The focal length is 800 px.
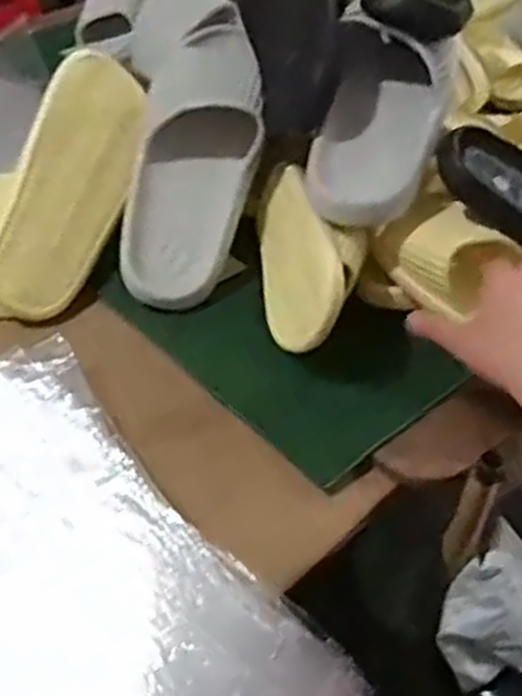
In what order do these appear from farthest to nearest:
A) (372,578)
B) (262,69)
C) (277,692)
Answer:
1. (372,578)
2. (262,69)
3. (277,692)

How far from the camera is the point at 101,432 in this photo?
59.0 centimetres

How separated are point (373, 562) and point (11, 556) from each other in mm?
421

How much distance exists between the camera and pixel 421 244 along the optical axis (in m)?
0.653

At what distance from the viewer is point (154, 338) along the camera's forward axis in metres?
0.729

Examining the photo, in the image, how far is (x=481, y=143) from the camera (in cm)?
67.4

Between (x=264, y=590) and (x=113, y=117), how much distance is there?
49.3cm

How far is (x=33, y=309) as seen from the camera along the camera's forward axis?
73.1cm

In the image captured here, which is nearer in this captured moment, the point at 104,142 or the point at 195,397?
the point at 195,397

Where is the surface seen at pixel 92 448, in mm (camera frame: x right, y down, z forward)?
(-118, 71, 580)

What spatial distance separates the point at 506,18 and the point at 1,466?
89.7cm

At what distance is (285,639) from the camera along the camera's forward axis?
1.609 feet

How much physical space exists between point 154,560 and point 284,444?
0.157 metres

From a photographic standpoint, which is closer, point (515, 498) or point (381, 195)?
point (515, 498)

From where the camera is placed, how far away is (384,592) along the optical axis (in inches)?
32.51

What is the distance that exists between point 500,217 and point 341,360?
17.5 centimetres

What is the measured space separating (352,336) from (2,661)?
0.361m

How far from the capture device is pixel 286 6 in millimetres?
709

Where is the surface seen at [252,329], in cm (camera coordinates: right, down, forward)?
(-0.7, -1.6, 70.2)

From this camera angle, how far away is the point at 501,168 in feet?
2.187

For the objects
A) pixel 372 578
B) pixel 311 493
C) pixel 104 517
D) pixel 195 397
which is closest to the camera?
pixel 104 517

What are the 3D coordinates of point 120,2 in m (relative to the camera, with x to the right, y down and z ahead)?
(-0.161, -0.399, 0.960)
